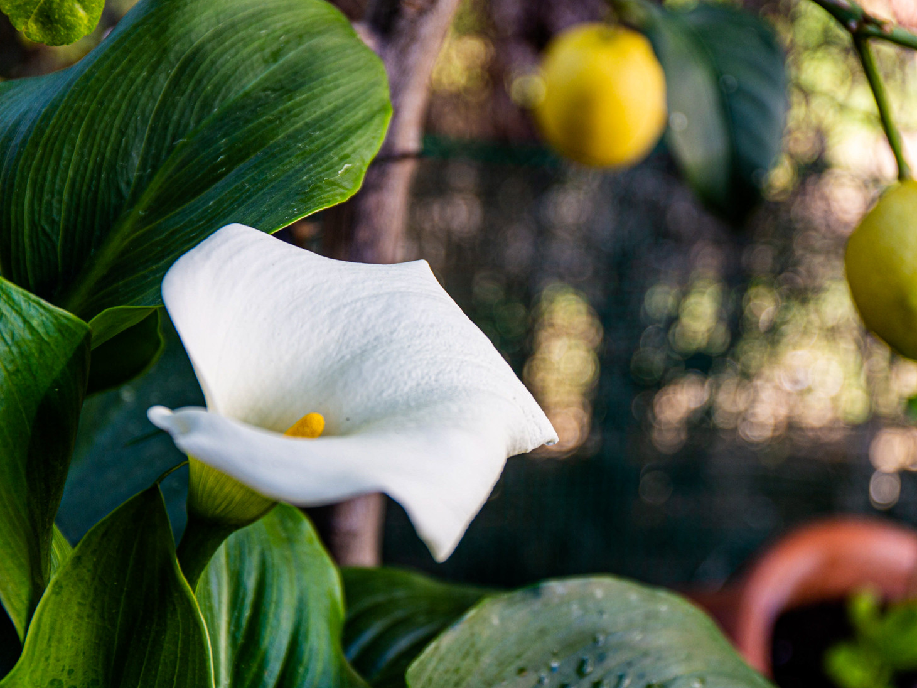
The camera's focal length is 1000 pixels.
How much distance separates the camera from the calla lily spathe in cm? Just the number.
28.0
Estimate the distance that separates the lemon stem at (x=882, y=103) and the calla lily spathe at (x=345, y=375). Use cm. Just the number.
23.6
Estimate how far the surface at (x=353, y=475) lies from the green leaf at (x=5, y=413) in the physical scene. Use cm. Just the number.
11.4
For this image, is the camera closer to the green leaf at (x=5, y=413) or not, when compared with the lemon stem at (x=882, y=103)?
Yes.
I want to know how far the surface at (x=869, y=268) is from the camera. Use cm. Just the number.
38.4
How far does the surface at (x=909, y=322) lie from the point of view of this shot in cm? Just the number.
38.1
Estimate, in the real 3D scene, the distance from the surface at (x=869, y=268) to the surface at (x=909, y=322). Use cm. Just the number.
2.5
